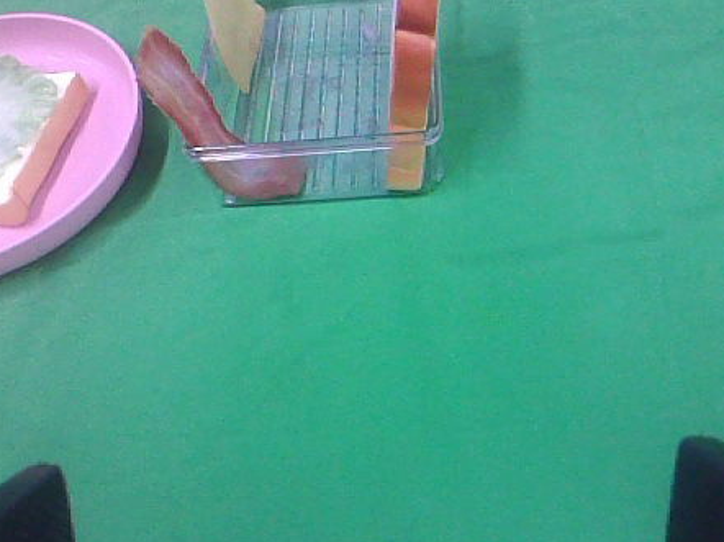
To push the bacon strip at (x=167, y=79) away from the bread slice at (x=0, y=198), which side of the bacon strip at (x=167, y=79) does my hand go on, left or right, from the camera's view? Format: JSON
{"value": "left"}

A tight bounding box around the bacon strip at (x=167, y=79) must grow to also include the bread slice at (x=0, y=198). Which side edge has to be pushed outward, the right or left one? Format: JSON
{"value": "left"}

